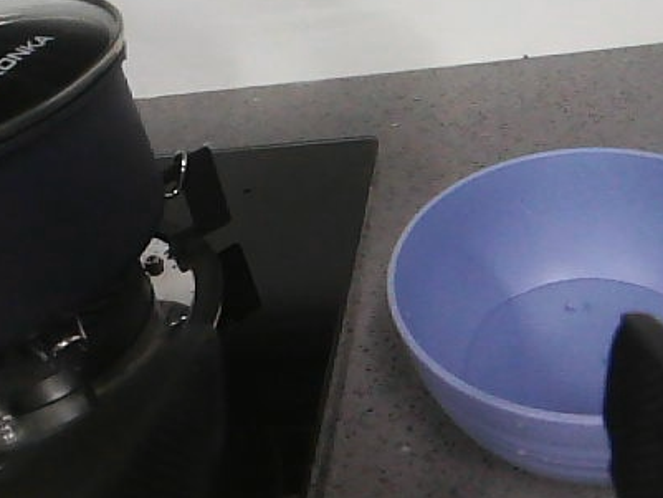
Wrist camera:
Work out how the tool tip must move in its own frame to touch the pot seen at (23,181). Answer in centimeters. 14.0 cm left, 3.9 cm down, 17.2 cm forward.
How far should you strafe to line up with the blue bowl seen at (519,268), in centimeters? 4.8 cm right.
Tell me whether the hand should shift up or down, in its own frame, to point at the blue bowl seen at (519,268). Down.
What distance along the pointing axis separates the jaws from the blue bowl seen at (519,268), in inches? About 9.2 in.
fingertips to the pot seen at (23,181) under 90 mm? No.
